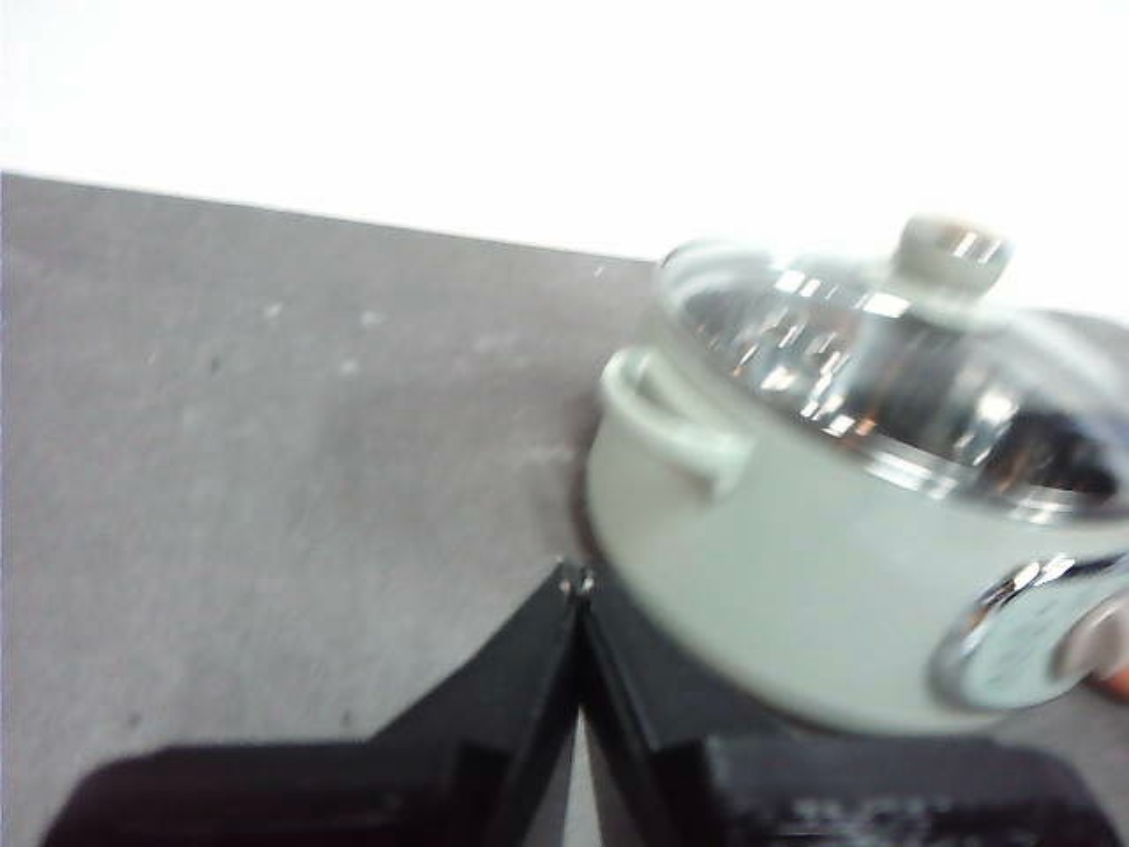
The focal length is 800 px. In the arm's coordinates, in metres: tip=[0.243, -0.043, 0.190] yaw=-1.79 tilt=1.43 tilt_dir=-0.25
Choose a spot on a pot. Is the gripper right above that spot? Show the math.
Pot: pixel (792, 565)
Going straight down, the gripper lands: below the picture
Gap right in the picture ≈ 0.103 m
Gap up in the picture ≈ 0.136 m
Picture right, in the arm's axes = (cos(yaw), sin(yaw)) = (cos(-1.79), sin(-1.79)) = (-0.217, -0.976)
Picture up, in the arm's axes = (-sin(yaw), cos(yaw)) = (0.976, -0.217)
Move = gap right × picture right + gap up × picture up = 0.103 × (-0.217, -0.976) + 0.136 × (0.976, -0.217) = (0.110, -0.130) m
New position = tip + move = (0.243, -0.043) + (0.110, -0.130) = (0.353, -0.173) m
Distance to move = √(0.110² + (-0.130)²) = 0.170 m
Lined up (within 0.02 m)? 0.170 ≥ 0.02, so no
